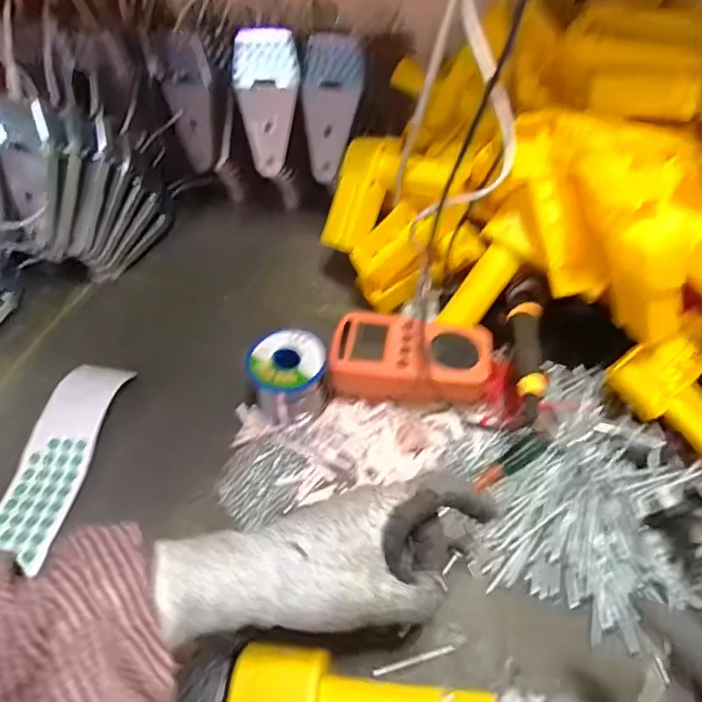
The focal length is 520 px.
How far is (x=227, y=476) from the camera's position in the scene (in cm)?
42.6

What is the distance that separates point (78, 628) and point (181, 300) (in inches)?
17.42

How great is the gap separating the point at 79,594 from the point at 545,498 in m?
0.321

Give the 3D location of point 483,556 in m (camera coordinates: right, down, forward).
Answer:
(0.097, 0.151, 0.382)

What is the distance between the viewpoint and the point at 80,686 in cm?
19.8

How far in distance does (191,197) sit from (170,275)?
115 millimetres

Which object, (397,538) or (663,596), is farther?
(663,596)

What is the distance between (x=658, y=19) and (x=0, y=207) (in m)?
0.611

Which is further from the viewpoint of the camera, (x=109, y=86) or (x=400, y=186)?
(x=109, y=86)

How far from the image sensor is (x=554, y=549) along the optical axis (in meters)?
0.382

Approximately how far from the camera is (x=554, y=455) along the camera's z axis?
0.412 metres

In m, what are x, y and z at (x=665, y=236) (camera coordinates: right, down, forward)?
(0.207, -0.076, 0.343)

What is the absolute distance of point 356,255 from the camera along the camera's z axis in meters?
0.513

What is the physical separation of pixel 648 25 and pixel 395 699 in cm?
51.6

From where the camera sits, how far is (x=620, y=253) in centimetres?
38.0

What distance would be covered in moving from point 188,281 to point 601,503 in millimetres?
483

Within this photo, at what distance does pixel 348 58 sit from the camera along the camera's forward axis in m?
0.528

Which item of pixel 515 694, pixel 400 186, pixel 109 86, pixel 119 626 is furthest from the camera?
pixel 109 86

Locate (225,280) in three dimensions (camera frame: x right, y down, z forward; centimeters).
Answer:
(-15.3, -8.6, 63.2)

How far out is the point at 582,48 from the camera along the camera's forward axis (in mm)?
414

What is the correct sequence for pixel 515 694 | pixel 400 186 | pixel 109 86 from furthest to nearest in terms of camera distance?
pixel 109 86, pixel 400 186, pixel 515 694

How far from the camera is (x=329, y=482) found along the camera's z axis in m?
0.420

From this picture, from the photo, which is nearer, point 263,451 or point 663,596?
point 663,596
